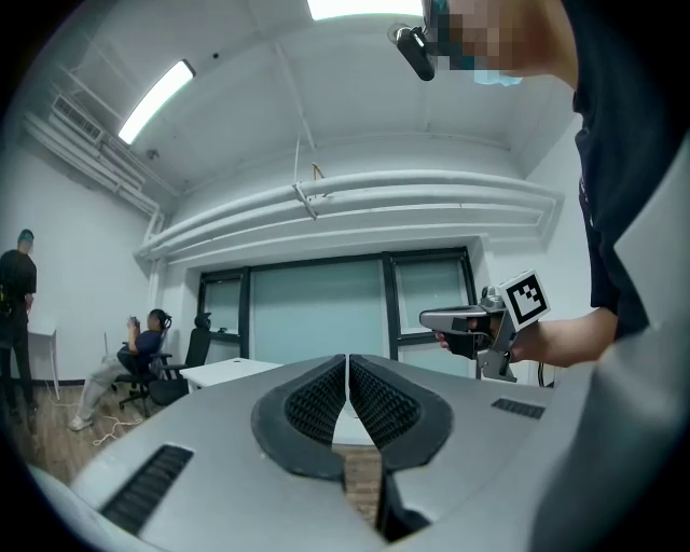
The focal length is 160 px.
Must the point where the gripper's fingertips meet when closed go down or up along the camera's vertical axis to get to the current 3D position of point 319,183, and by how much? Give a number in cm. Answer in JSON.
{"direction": "up", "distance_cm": 69.0}

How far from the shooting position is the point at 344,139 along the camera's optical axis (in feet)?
5.458

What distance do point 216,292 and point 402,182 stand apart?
265.4 centimetres

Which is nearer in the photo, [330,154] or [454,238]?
[454,238]

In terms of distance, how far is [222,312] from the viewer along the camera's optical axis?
1925mm

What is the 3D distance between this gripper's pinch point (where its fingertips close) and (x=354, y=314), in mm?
1615

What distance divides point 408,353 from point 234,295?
7.375 ft

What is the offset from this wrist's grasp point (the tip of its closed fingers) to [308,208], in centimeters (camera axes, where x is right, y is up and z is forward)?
(-30.2, 58.6, 111.2)

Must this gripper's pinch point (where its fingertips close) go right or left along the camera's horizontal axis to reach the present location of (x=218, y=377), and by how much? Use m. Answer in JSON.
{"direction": "left", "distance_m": 0.854}

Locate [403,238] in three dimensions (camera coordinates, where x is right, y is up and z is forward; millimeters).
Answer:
(534, 339, 1432)

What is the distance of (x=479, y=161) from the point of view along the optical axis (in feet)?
4.759

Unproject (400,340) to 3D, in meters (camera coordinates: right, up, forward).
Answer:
(0.539, -0.639, 1.496)

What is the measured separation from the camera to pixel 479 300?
4.616ft

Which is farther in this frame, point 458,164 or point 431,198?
point 458,164

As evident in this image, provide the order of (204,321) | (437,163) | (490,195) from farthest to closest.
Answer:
1. (437,163)
2. (204,321)
3. (490,195)

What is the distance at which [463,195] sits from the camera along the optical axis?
1.105 meters

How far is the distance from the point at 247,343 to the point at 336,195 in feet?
6.345

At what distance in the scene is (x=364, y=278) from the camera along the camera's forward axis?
68.79 inches

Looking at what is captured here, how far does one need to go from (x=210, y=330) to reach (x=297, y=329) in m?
1.434

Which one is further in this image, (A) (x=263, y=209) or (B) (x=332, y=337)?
(B) (x=332, y=337)

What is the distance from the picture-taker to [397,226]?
1.485m

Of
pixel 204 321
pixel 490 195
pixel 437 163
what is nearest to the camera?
pixel 490 195

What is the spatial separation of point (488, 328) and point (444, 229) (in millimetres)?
1528

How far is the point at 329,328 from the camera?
1.688 m

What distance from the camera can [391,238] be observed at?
56.90 inches

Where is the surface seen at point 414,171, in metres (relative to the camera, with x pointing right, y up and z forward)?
(0.468, 0.708, 0.952)

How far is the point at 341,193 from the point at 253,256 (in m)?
1.126
